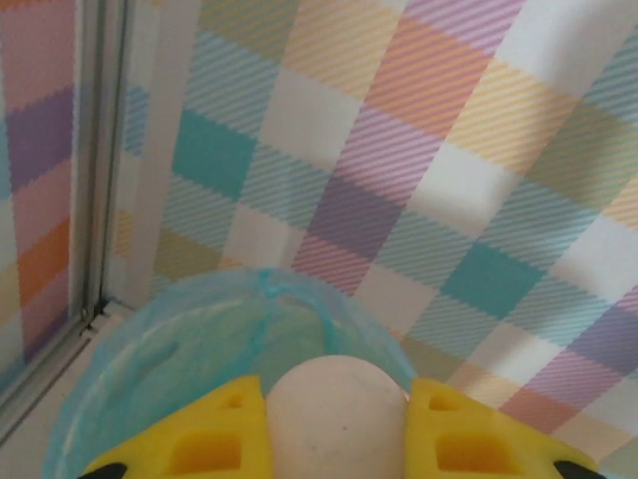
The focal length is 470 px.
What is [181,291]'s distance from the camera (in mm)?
359

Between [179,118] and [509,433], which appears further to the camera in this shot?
[179,118]

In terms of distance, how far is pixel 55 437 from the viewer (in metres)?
0.27

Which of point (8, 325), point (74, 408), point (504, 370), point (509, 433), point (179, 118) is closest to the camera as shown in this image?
point (509, 433)

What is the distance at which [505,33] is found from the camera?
0.39m

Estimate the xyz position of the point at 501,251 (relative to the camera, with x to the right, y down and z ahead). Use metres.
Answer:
(0.203, 0.013, 0.509)

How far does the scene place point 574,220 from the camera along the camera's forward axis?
18.36 inches

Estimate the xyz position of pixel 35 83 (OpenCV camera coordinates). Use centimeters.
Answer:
(-24.7, -13.6, 41.0)

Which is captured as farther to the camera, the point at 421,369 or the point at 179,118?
the point at 421,369

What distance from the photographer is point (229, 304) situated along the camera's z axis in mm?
379

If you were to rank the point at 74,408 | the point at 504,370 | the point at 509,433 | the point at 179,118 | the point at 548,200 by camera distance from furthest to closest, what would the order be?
the point at 504,370 > the point at 179,118 > the point at 548,200 > the point at 74,408 > the point at 509,433

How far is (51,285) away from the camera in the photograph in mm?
609

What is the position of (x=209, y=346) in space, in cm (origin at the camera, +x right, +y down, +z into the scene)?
(-9.2, 9.1, 40.0)

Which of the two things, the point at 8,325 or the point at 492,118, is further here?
the point at 8,325

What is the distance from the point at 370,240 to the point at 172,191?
0.25m

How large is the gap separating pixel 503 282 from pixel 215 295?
1.098ft

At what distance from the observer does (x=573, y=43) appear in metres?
0.38

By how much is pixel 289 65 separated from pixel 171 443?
0.43 metres

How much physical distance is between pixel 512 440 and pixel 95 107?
1.735 feet

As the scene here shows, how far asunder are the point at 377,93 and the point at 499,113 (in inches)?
4.56

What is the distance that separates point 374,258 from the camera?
21.93 inches

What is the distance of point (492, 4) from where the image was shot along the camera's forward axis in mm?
377

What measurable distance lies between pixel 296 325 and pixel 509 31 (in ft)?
1.01
